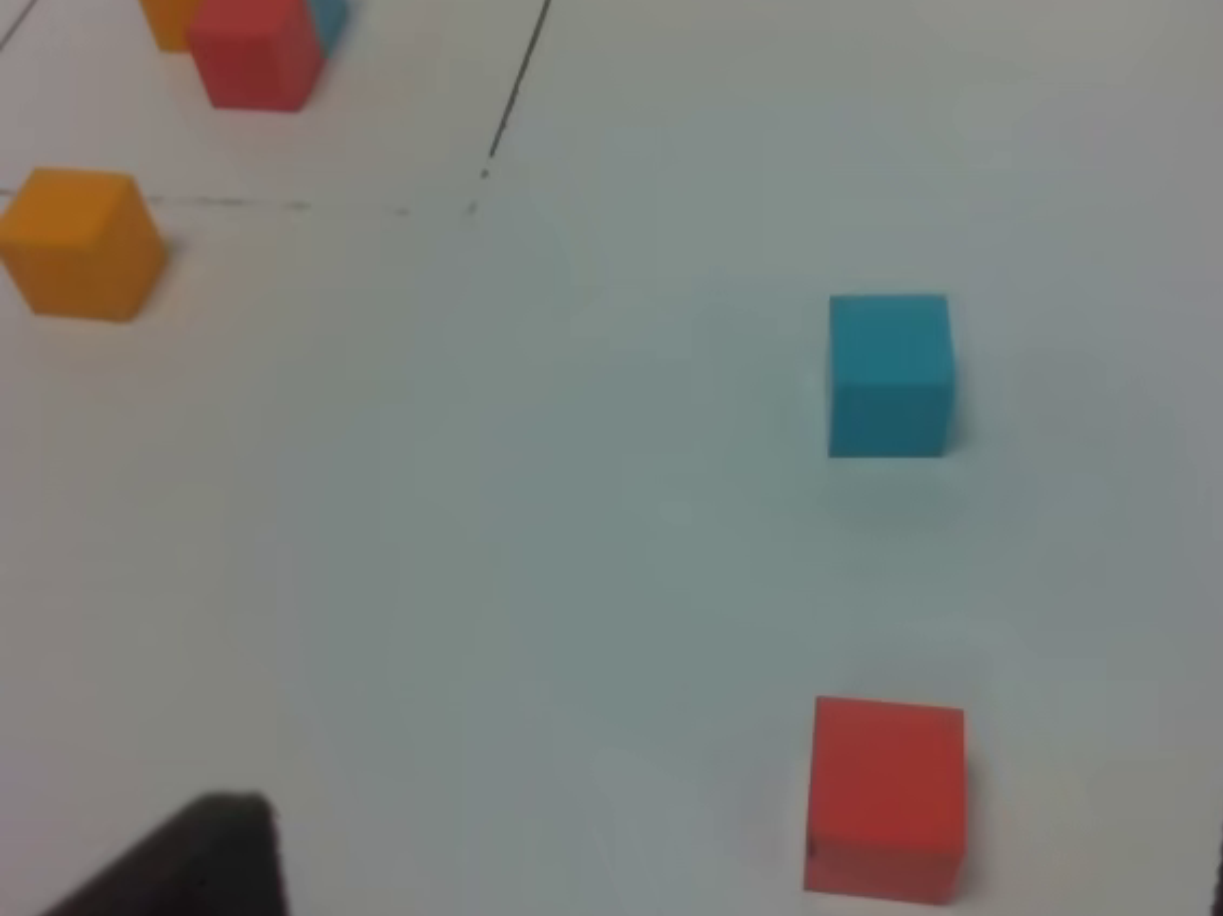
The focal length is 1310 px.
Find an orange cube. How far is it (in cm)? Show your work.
Pixel: (78, 240)
Endpoints: (80, 317), (87, 170)
Size in pixels = sqrt((87 - 80)**2 + (317 - 170)**2) = 147 px
Physical size ~ 5.3 cm
Distance = focal length * physical size / size in pixels = 1310 * 5.3 / 147 = 47.2 cm
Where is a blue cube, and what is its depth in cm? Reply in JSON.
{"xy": [889, 372], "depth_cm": 42.6}
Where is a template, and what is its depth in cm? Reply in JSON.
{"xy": [256, 46], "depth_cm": 54.1}
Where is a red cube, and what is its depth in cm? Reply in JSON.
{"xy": [884, 800], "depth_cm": 33.2}
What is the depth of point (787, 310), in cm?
49.2
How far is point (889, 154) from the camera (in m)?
0.551
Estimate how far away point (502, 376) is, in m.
0.468
